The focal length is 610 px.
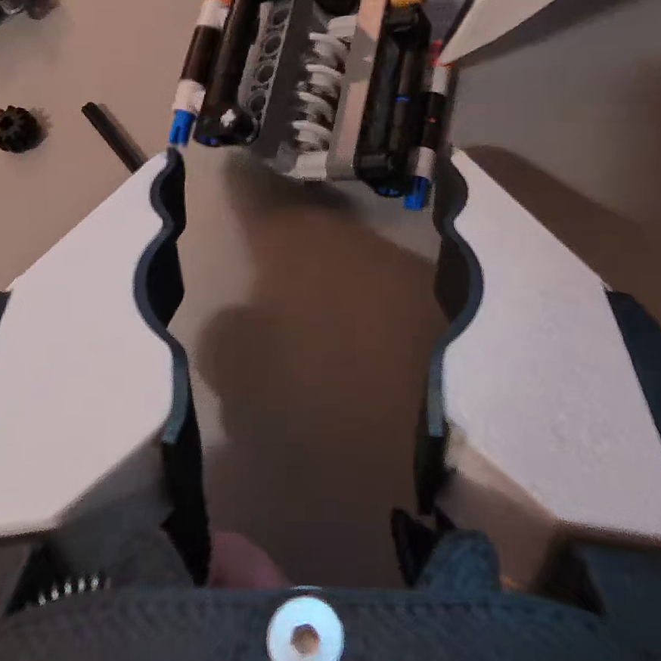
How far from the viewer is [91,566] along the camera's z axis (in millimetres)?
72

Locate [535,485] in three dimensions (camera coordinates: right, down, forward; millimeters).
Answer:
(22, 15, 70)

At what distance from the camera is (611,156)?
0.515 feet

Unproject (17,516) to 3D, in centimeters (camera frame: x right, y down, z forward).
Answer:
(-3.2, 1.8, 6.6)

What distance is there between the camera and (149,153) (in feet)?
0.55

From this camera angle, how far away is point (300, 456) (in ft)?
0.51

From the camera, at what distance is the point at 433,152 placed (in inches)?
5.97

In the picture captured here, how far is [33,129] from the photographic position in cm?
16.6

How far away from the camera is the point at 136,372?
0.08 metres

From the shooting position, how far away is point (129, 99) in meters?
0.17

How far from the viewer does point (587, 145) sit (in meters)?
0.16
